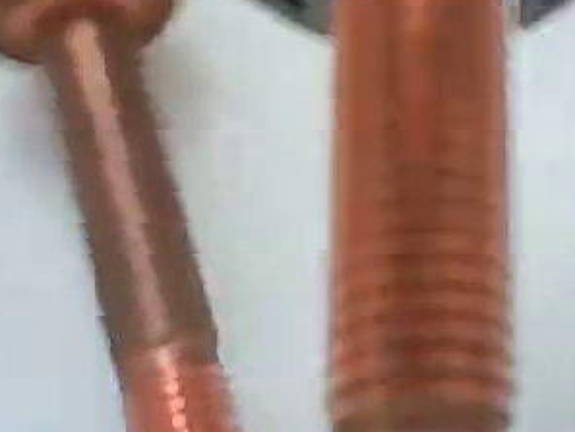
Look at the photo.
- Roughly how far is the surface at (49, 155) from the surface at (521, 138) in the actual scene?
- 0.105 meters
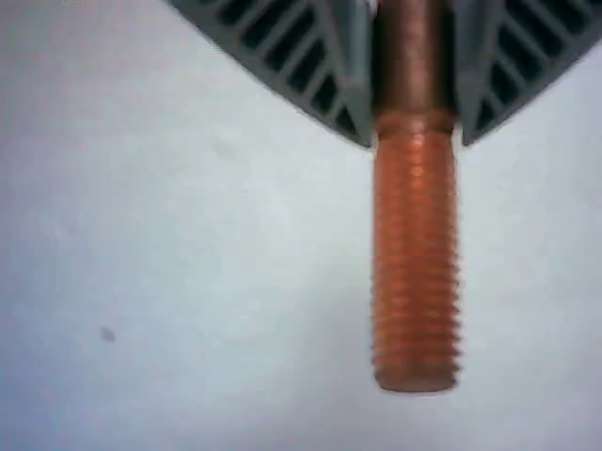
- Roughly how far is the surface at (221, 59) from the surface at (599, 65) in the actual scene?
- 0.127 meters
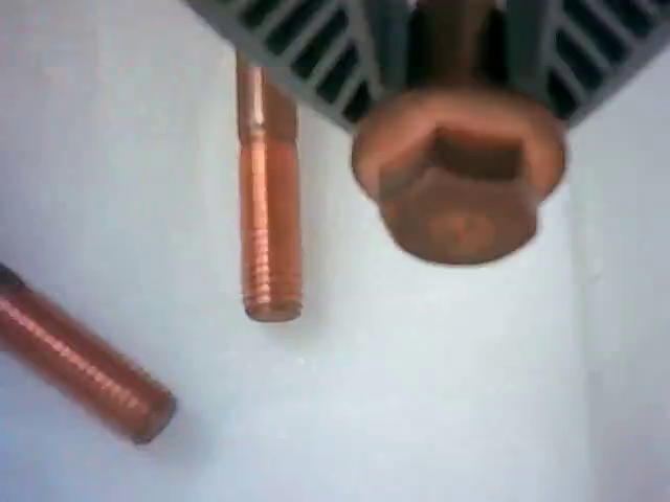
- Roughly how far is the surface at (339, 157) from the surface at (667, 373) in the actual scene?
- 0.154 meters
